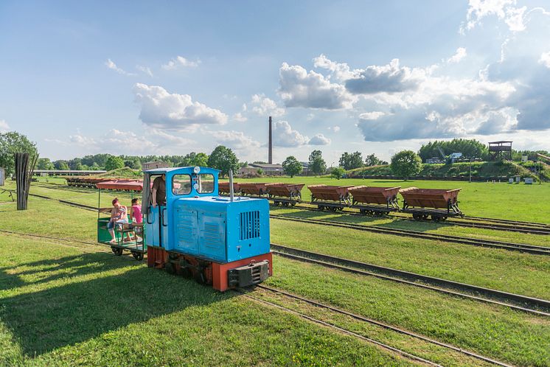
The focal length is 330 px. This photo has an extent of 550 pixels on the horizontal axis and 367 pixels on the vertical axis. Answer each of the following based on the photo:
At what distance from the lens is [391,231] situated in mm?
15930

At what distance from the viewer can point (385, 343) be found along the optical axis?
5.65 m

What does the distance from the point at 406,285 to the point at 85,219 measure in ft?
58.2

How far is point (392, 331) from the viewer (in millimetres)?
6055

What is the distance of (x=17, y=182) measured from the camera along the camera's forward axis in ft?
76.9

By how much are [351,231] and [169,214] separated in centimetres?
950

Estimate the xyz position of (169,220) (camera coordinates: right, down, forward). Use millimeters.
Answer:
(-2849, 1010, 8961)

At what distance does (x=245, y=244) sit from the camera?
8.11 m

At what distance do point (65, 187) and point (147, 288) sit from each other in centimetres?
5304

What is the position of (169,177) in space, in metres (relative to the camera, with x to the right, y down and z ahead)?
(-2.78, -0.17, 8.75)

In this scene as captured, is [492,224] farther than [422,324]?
Yes

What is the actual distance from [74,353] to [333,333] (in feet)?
14.1

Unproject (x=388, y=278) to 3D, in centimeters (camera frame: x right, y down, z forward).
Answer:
(310, 260, 905)

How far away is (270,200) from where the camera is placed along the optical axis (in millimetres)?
28625

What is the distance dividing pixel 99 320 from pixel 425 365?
18.9 ft

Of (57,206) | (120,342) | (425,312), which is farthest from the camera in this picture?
(57,206)

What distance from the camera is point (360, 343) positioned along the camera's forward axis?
5.54m

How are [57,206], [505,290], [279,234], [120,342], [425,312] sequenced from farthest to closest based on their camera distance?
[57,206]
[279,234]
[505,290]
[425,312]
[120,342]

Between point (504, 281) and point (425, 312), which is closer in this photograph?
point (425, 312)

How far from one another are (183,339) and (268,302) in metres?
2.19

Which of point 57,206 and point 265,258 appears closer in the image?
point 265,258

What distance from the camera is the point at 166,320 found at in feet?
20.7

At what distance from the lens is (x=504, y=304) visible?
735cm
